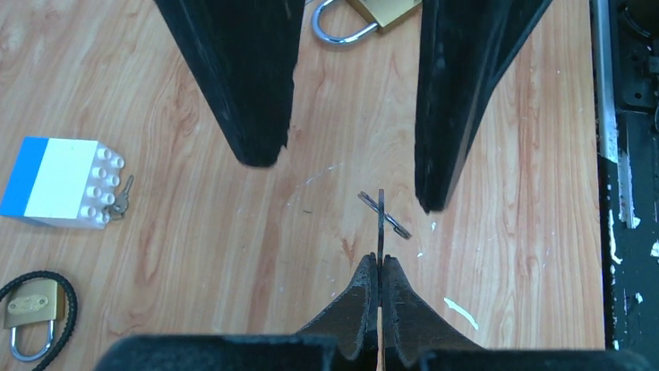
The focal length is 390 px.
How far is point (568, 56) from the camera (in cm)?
36.3
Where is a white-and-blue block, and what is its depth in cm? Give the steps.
Location: (65, 174)
Endpoints: (51, 225), (73, 140)
Apparent size = sqrt((73 - 51)^2 + (225 - 140)^2) = 88 px
True size: about 6.7 cm
Depth = focal length * true size / apparent size = 390 * 6.7 / 88 = 29.7 cm
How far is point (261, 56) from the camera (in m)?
0.084
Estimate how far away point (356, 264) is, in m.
0.306
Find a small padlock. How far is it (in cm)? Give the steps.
Location: (36, 299)
Endpoints: (34, 280), (34, 359)
Apparent size = 359 - 280 = 79 px
True size: about 5.8 cm
Depth = focal length * true size / apparent size = 390 * 5.8 / 79 = 28.6 cm
